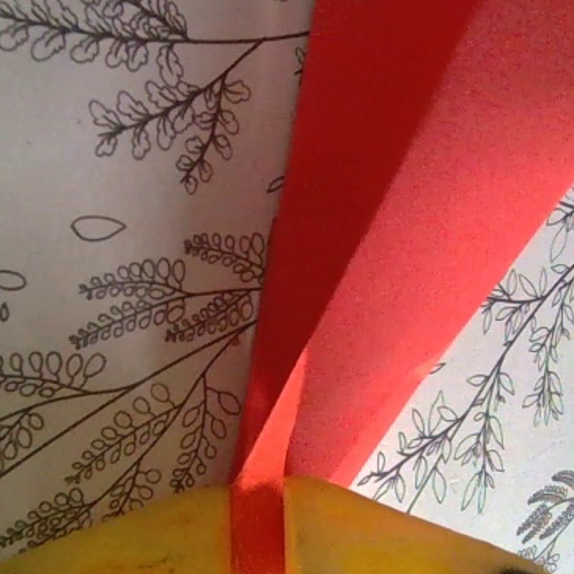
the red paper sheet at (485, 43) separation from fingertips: 0.090 m
